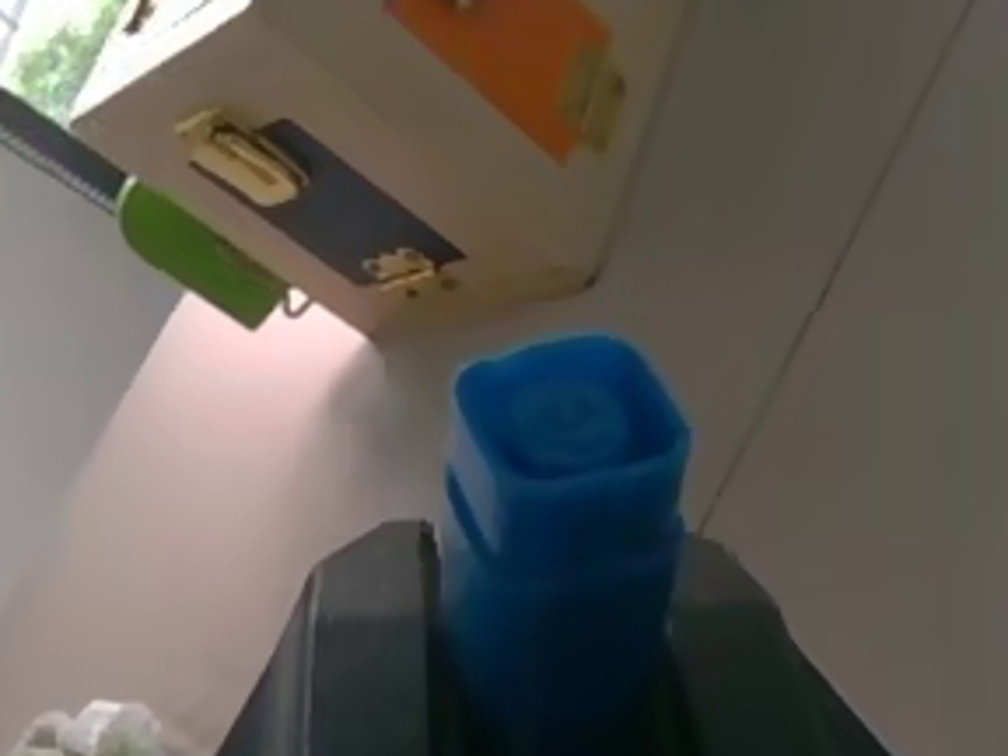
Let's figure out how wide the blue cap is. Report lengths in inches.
around 0.5 inches
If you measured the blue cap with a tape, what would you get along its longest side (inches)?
around 0.8 inches
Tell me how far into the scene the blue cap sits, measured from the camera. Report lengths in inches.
around 2.6 inches
